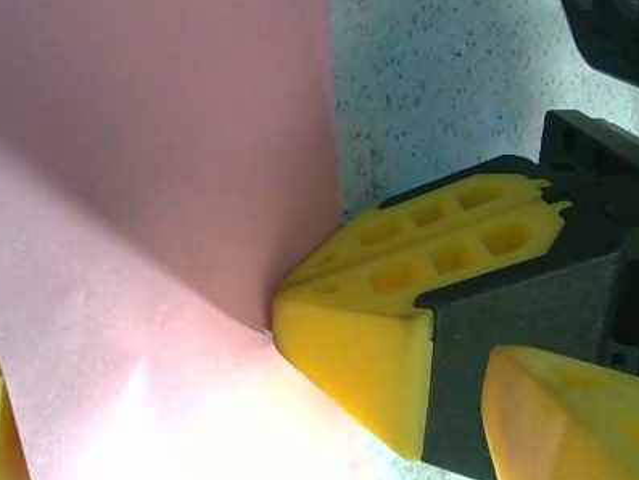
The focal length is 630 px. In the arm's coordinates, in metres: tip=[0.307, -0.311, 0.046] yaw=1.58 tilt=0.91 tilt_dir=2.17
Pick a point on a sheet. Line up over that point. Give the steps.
Sheet: pixel (113, 53)
Going straight down, the gripper lands at: (130, 329)
Offset right in the image ~ -0.005 m
Offset up in the image ~ 0.051 m
Image right, in the arm's axes = (cos(yaw), sin(yaw)) = (cos(1.58), sin(1.58)) = (-0.009, 1.000)
Image up, in the arm's axes = (-sin(yaw), cos(yaw)) = (-1.000, -0.009)
Move = offset right * image right + offset up * image up = -0.005 * (-0.009, 1.000) + 0.051 * (-1.000, -0.009) = (-0.051, -0.005) m
New position = tip + move = (0.307, -0.311) + (-0.051, -0.005) = (0.256, -0.316) m
Length of the move = sqrt((-0.051)**2 + (-0.005)**2) = 0.051 m
Lined up before moving (within 0.02 m)? 0.051 >= 0.02, so no
